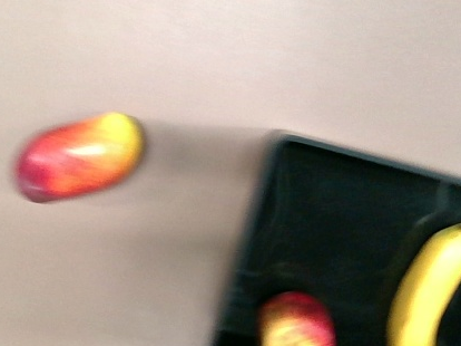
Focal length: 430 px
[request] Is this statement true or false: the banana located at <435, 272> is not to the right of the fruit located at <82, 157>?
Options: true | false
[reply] false
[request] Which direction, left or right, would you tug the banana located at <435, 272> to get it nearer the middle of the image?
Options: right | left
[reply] left
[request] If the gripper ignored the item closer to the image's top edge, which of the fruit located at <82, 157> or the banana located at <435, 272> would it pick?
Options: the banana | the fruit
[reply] the banana
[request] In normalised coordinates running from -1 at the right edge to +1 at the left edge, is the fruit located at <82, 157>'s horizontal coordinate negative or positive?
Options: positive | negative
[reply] positive
